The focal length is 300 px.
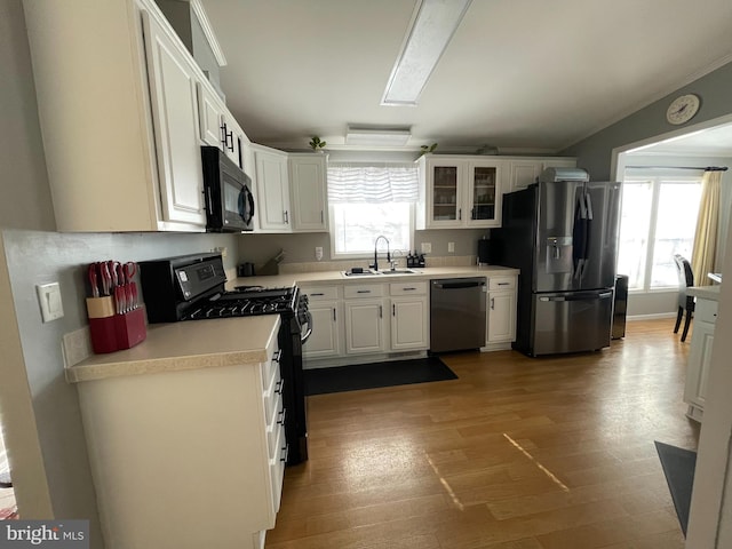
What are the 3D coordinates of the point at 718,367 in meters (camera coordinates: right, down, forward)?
(0.58, 0.15, 0.49)

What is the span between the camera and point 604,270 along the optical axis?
3096 millimetres

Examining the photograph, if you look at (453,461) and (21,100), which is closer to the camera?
(21,100)

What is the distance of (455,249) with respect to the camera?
150 inches

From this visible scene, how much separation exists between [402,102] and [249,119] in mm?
1473

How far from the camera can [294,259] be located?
3482 millimetres

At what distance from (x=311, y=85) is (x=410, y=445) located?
2.82 m

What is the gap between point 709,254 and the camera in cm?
405

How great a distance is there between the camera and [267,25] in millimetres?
1855

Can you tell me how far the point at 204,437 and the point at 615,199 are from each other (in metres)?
3.92

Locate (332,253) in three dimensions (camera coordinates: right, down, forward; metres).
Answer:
(-0.41, -0.25, 3.57)

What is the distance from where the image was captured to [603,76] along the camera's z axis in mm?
2613

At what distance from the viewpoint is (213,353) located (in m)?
1.08

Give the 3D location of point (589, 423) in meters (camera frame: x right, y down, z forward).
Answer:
(1.56, 1.04, 2.06)

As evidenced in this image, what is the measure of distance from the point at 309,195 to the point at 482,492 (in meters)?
2.83

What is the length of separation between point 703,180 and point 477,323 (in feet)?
12.7

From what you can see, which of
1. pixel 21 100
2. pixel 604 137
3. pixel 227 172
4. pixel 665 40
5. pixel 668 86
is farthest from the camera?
pixel 604 137

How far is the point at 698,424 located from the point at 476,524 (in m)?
1.87

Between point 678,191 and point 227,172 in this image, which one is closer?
point 227,172

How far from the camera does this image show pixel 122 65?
941 mm

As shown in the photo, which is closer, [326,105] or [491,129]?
[326,105]

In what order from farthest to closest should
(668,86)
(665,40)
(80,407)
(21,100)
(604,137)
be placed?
(604,137)
(668,86)
(665,40)
(80,407)
(21,100)

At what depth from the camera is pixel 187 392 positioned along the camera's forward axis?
3.60 ft
